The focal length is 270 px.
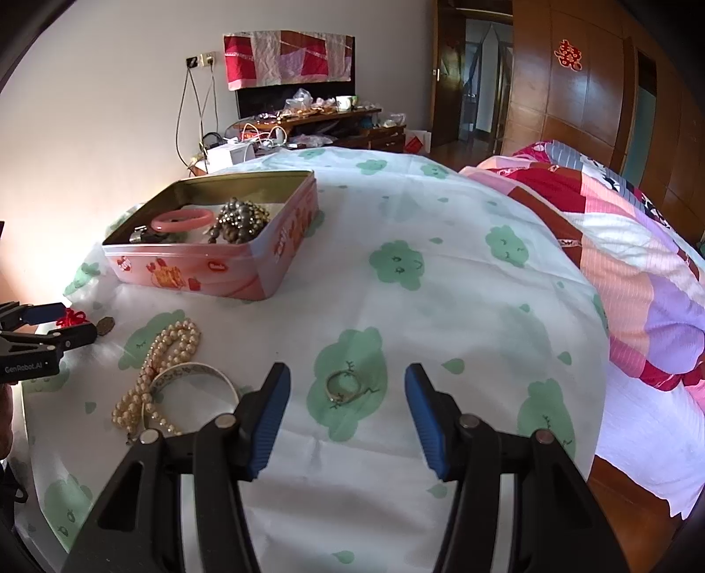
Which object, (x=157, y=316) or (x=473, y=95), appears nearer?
(x=157, y=316)

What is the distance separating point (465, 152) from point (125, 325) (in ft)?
12.211

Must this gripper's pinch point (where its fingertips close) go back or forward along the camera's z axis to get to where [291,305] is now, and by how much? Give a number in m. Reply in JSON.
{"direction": "forward", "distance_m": 0.055}

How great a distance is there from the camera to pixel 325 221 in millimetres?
265

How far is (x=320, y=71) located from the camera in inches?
48.66

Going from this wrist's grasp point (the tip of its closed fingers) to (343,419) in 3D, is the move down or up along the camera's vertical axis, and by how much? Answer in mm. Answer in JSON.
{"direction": "down", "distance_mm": 23}

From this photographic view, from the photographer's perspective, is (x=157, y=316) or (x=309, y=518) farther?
(x=157, y=316)

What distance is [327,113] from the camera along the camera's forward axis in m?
1.180

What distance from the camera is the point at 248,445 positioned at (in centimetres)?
6.6

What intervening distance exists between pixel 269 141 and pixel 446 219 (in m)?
1.229

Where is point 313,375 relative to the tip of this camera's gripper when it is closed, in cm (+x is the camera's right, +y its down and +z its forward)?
(-1.8, 0.5, 1.7)

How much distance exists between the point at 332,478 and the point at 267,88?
5.527 ft

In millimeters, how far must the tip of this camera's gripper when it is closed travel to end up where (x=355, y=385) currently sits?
16

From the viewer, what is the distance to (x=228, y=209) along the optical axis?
219 millimetres

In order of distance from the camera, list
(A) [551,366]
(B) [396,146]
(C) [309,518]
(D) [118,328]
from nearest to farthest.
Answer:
(C) [309,518], (A) [551,366], (D) [118,328], (B) [396,146]

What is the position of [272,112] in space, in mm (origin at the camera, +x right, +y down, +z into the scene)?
(-407, -1070, 1229)

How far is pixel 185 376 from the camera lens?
0.473 feet

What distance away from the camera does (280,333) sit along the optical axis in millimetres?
168

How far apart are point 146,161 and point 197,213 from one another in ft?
4.194

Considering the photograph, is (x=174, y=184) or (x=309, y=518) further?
(x=174, y=184)

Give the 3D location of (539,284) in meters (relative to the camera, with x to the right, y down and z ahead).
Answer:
(0.165, -0.014, 0.184)

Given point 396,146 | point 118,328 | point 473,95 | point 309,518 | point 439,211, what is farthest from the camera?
point 473,95

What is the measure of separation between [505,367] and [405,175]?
0.977ft

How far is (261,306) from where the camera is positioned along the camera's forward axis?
185 millimetres

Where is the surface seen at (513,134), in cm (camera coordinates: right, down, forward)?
(175.2, -172.0, 199.6)

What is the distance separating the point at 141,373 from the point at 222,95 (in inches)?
63.40

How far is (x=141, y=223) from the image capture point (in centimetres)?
23.8
